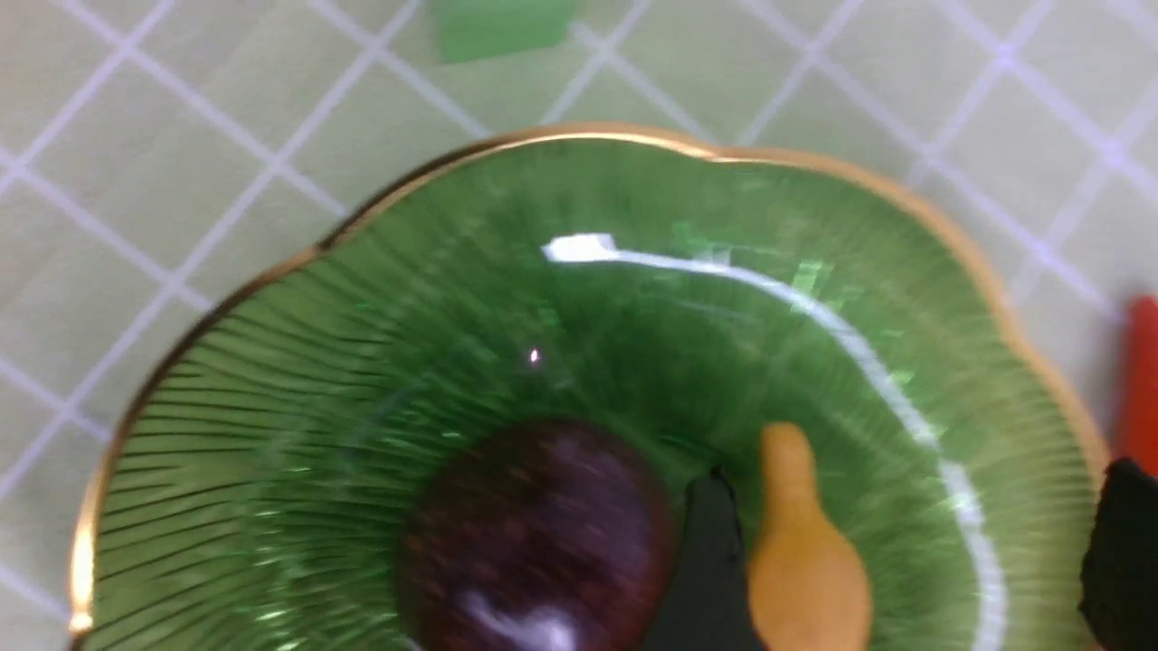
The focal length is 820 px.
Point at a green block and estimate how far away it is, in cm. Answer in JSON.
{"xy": [488, 28], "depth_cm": 22.3}
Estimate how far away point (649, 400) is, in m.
0.231
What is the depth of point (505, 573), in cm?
17.0
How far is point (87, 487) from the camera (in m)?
0.209
